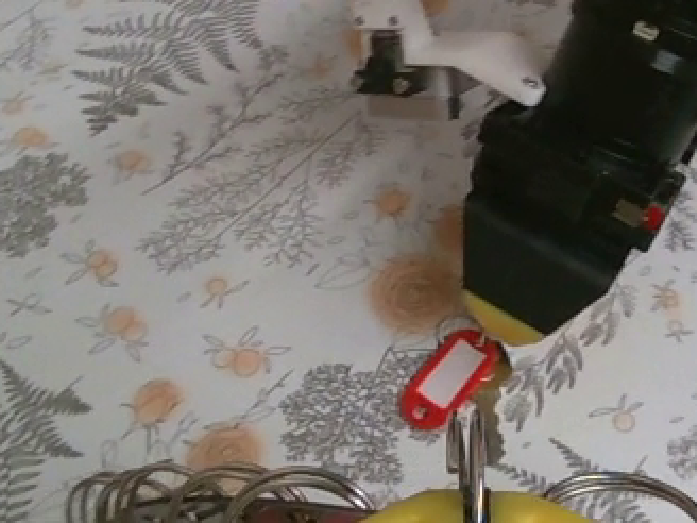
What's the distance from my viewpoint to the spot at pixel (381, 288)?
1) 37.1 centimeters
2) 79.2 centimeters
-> 1
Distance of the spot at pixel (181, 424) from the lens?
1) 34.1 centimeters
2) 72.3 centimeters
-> 1
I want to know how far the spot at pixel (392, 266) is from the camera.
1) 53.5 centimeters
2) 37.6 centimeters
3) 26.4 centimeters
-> 2
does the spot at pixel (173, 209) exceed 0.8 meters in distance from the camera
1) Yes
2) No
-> 2
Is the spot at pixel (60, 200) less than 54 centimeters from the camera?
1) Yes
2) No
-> 1
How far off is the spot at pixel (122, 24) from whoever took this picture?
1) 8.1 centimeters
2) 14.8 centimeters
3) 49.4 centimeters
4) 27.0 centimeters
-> 3
